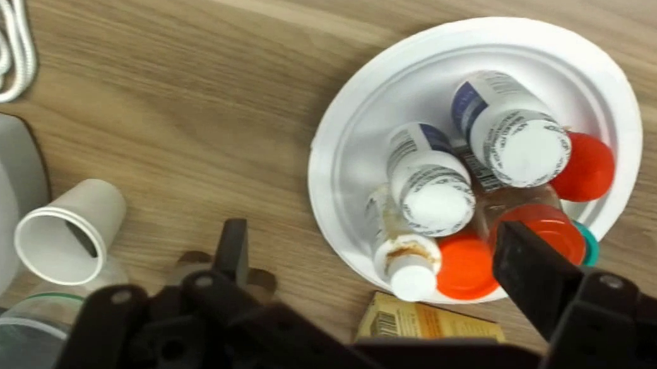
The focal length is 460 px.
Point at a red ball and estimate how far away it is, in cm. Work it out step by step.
Pixel: (582, 183)
Opposite edges: (574, 200), (597, 138)
Apparent size = sqrt((597 - 574)^2 + (200 - 138)^2) = 66 px
Real size ≈ 4.2 cm
Distance from the camera = focal length * real size / apparent size = 460 * 4.2 / 66 = 29.3 cm
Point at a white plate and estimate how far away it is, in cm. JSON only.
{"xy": [397, 92], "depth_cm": 31.2}
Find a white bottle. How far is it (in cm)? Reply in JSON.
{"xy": [506, 123], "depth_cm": 24.1}
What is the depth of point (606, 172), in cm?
28.6
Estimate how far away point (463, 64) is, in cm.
30.0
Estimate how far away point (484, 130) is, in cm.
25.4
